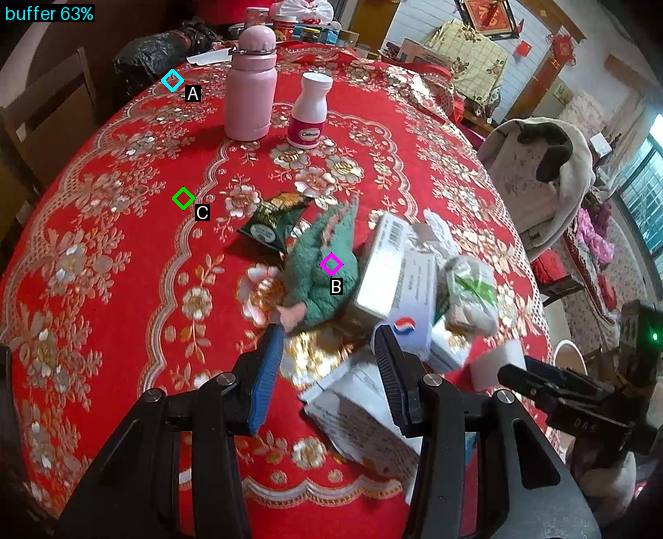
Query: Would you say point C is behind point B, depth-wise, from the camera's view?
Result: yes
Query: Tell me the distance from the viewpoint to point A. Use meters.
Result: 0.398 m
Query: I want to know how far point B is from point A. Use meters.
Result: 0.628 m
